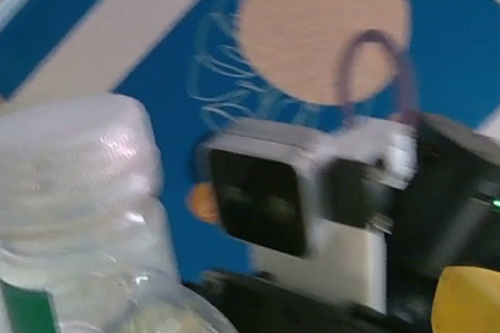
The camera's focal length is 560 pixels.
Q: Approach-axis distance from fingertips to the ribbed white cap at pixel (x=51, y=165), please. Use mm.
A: Around 23 millimetres forward.
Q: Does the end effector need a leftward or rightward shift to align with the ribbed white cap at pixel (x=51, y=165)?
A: My answer: left.
